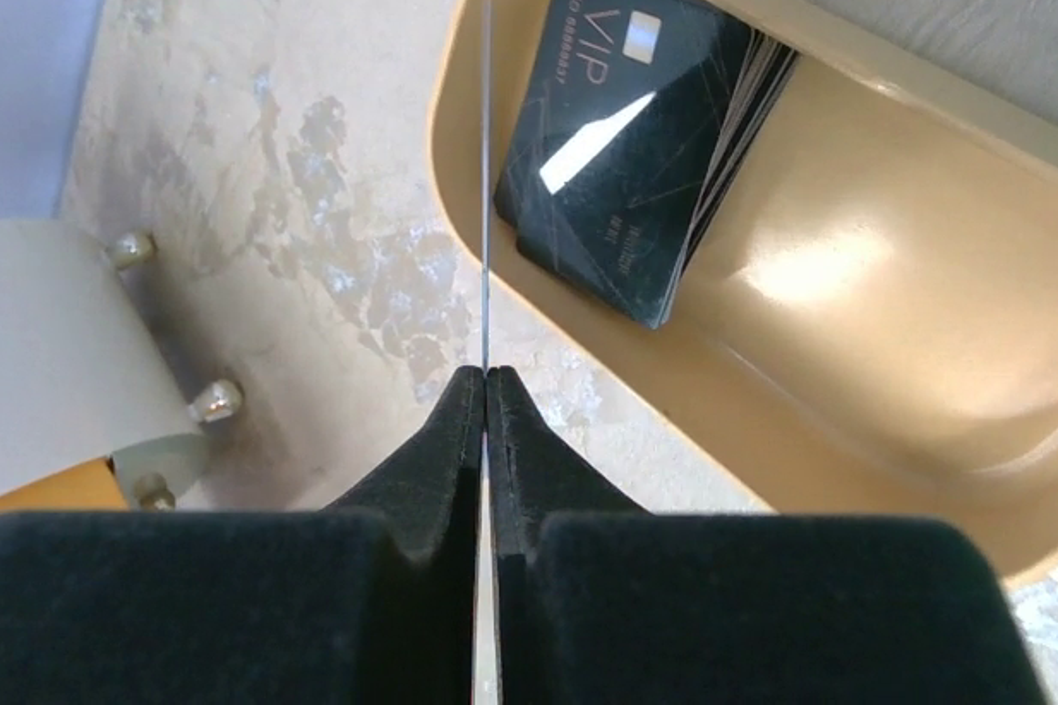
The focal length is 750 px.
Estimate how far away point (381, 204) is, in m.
0.328
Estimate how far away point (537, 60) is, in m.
0.206
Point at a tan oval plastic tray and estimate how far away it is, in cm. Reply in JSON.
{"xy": [926, 354], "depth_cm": 18.8}
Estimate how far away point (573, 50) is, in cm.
19.7
